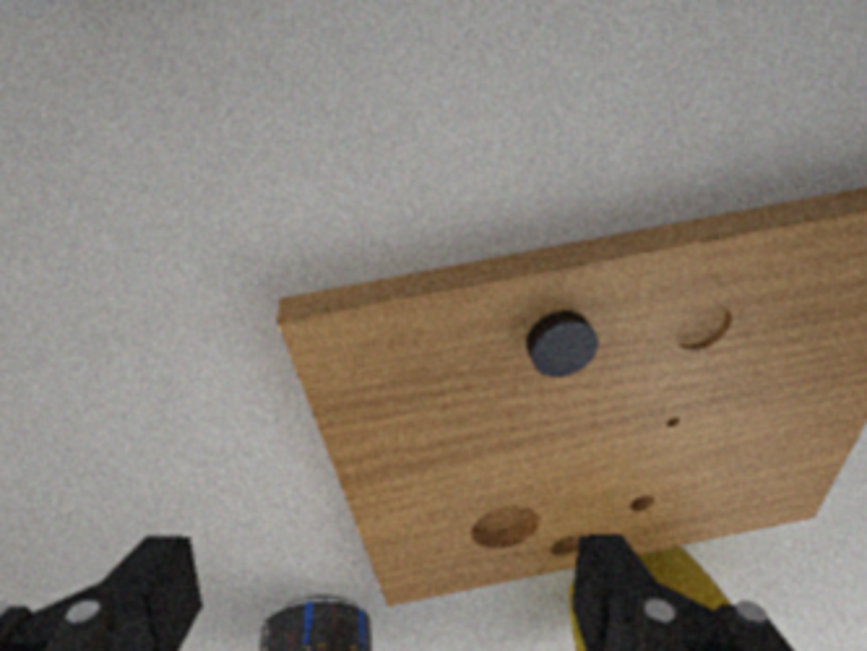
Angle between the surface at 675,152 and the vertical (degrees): 90°
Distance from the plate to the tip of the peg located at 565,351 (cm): 0.6 cm
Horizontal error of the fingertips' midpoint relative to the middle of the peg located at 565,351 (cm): 5.8 cm
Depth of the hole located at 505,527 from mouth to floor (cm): 0.9 cm
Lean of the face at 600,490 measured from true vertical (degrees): 90°
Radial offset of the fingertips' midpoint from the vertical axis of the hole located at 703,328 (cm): 10.5 cm
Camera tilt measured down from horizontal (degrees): 54°
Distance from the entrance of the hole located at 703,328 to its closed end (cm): 0.3 cm
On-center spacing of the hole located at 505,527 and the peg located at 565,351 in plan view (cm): 9.6 cm
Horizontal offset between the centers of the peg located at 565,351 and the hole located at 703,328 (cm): 4.8 cm
